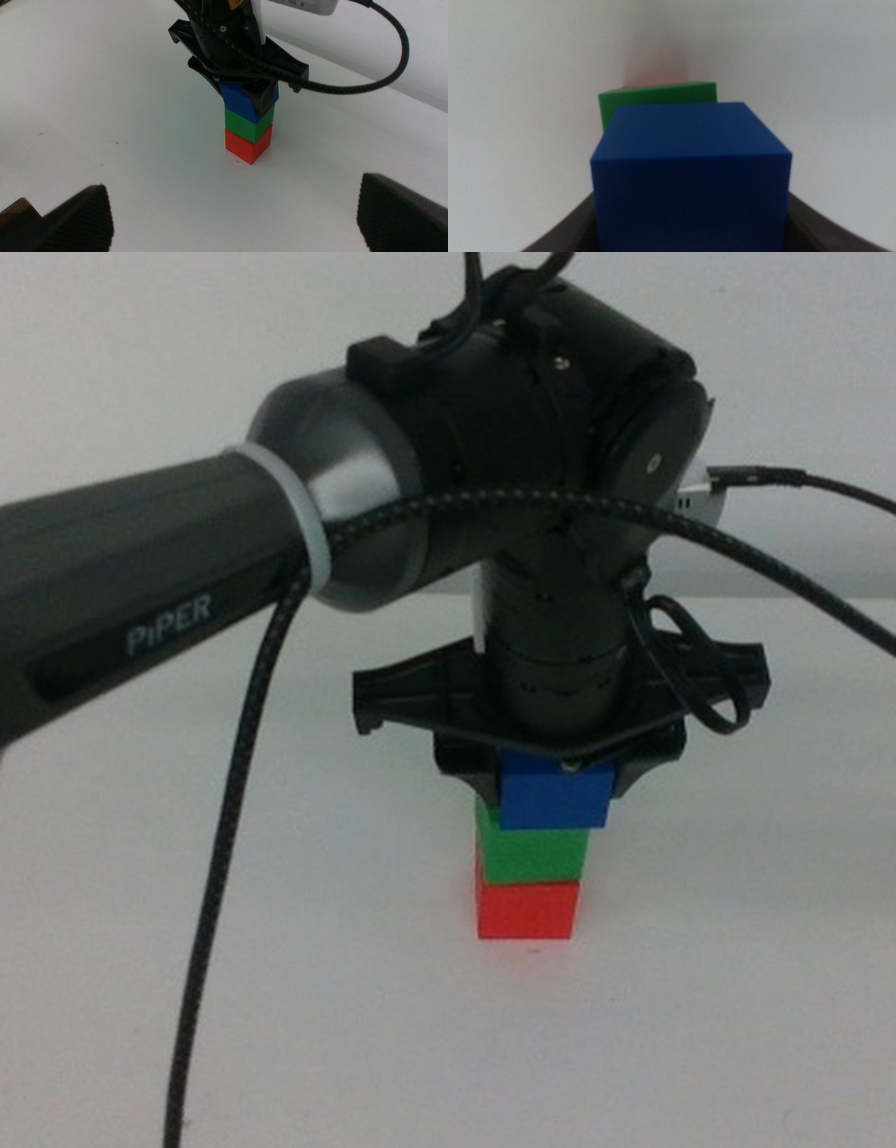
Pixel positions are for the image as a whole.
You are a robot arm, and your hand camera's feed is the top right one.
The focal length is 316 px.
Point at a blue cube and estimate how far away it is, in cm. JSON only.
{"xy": [689, 176], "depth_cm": 9.1}
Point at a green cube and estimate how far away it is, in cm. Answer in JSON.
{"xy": [659, 98], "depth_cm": 15.0}
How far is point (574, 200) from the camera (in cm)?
24.1
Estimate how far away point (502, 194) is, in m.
0.24
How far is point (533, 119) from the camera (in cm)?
23.1
